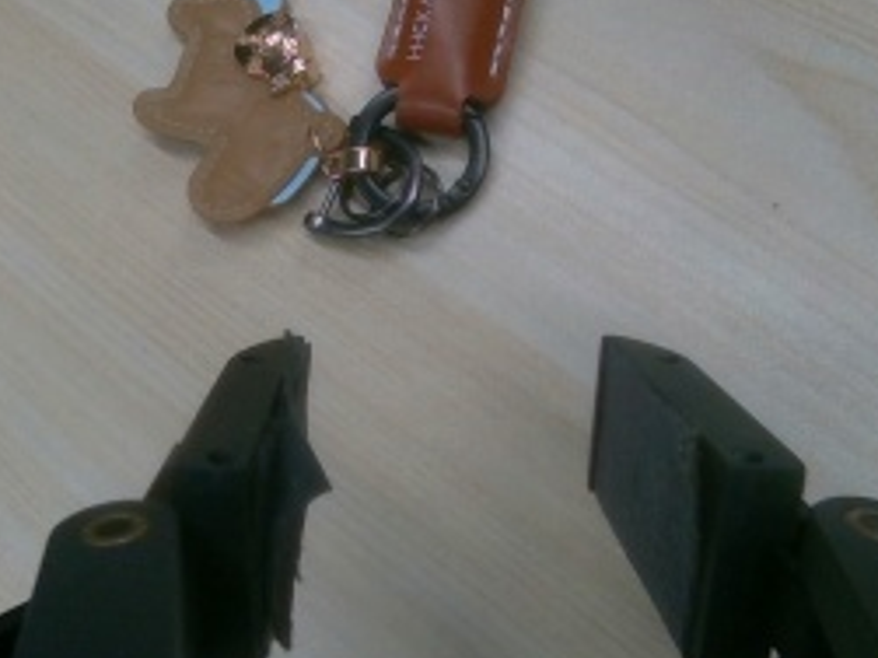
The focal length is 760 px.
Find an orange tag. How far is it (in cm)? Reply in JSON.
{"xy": [449, 36], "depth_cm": 14.1}
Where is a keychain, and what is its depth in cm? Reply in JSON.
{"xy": [239, 106], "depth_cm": 16.0}
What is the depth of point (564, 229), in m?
0.14
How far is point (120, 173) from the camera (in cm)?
17.0
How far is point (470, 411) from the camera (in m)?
0.14
